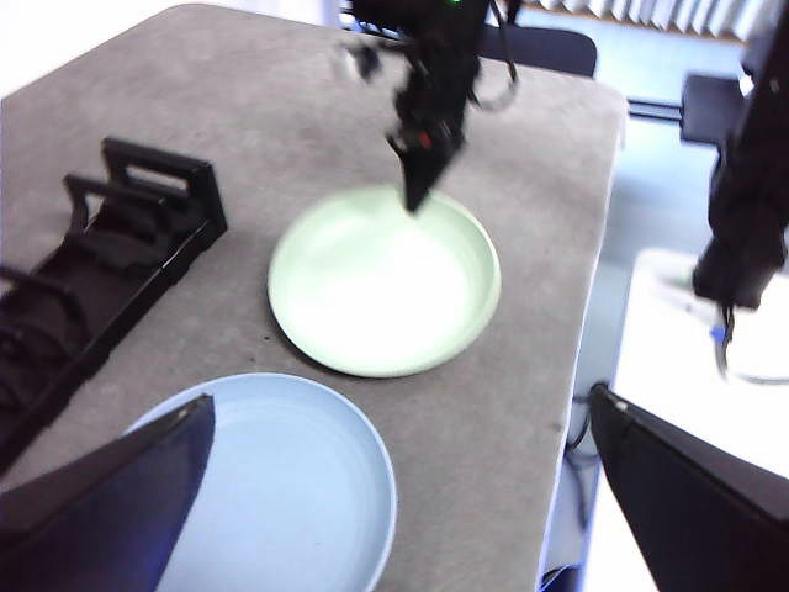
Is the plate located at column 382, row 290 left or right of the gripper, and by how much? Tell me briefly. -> Just about 2.0cm to the left.
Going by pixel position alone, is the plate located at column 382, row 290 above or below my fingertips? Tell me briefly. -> In the image, the plate located at column 382, row 290 is above the fingertips.
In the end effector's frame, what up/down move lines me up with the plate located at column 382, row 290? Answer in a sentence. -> You'd move 10.6cm down.
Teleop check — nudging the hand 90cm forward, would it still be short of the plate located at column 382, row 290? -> No
